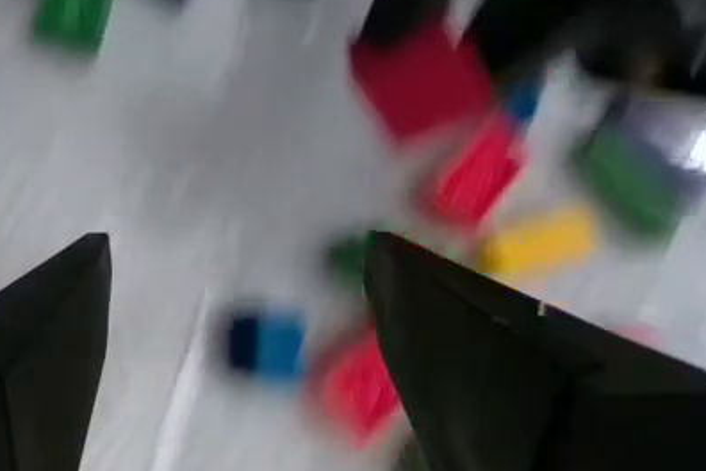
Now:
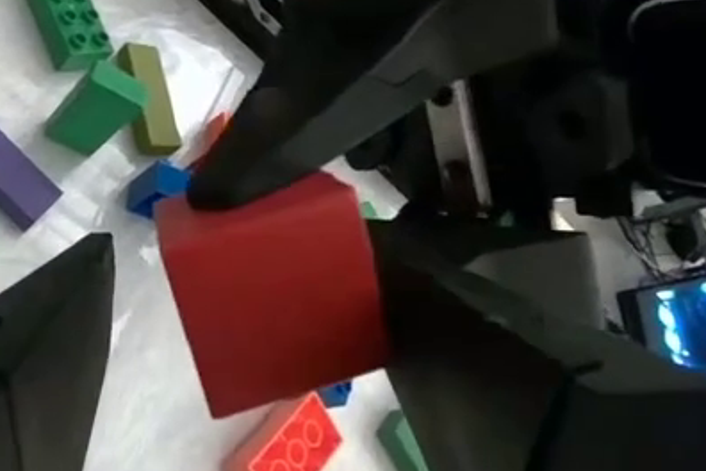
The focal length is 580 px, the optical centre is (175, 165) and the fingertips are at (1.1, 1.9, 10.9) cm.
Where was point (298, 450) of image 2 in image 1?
[483, 170]
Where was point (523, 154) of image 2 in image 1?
out of view
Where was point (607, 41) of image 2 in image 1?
out of view
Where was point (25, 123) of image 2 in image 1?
out of view
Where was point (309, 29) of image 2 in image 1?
out of view
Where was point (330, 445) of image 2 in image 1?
[517, 164]
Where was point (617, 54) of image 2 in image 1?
out of view
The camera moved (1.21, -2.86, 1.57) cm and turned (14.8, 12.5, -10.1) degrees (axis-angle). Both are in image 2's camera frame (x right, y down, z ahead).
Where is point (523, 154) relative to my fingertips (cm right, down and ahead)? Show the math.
Match in image 1: out of view, so can't triangulate
Depth: about 14.1 cm
Right of the camera = (x - centre x) * depth / focal length = (523 - 175) * 14.1 / 580 = 8.5 cm
Down from the camera = (y - centre y) * depth / focal length = (154 - 165) * 14.1 / 580 = -0.3 cm
From the fingertips = (right, down, depth) - fingertips = (8.5, -0.3, 14.1) - (1.1, 1.9, 10.9) = (7.4, -2.2, 3.2) cm
Would closing now pinch that exact spot? no
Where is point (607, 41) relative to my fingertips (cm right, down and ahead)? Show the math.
Match in image 1: out of view, so can't triangulate
Depth: about 13.2 cm
Right of the camera: about 10.0 cm
Down from the camera: about -2.9 cm
From the fingertips = (right, down, depth) - fingertips = (10.0, -2.9, 13.2) - (1.1, 1.9, 10.9) = (8.9, -4.8, 2.3) cm
Would closing now pinch that exact spot? no
